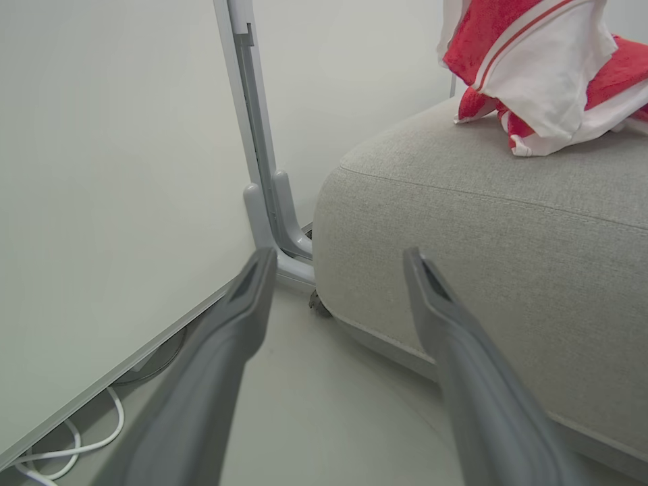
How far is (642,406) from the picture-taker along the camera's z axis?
25.7 cm

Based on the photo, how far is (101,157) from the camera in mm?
424

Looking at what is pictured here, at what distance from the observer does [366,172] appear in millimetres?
391

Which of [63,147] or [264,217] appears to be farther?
[264,217]

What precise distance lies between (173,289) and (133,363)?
4.90 inches

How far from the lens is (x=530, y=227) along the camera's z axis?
0.900 feet

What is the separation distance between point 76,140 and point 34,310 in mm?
210

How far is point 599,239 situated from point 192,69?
540mm

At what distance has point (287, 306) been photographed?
69.7 centimetres

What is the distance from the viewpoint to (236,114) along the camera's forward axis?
566mm

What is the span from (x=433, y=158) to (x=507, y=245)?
0.421 feet

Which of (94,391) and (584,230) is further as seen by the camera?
(94,391)

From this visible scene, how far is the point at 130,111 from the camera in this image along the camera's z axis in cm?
43.5

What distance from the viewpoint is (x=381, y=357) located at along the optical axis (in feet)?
1.846

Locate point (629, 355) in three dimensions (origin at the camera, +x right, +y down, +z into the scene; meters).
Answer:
(0.252, 0.094, 0.248)

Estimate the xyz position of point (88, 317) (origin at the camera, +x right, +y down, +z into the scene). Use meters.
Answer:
(-0.315, 0.100, 0.463)

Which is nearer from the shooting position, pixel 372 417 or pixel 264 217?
pixel 372 417

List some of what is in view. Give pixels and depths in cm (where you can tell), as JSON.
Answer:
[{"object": "white cable", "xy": [79, 450]}, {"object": "grey metal post", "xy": [270, 202], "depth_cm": 69.8}, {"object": "grey seat", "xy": [559, 271], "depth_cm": 26.3}]
